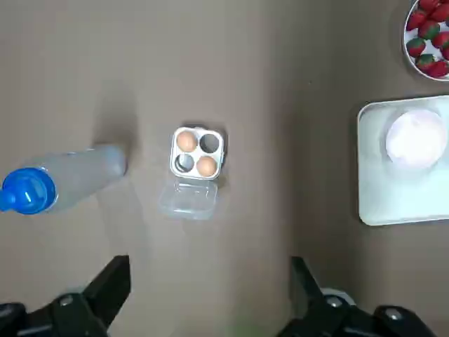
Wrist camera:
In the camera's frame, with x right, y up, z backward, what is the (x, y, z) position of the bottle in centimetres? (-24.0, -1.4, -37.3)
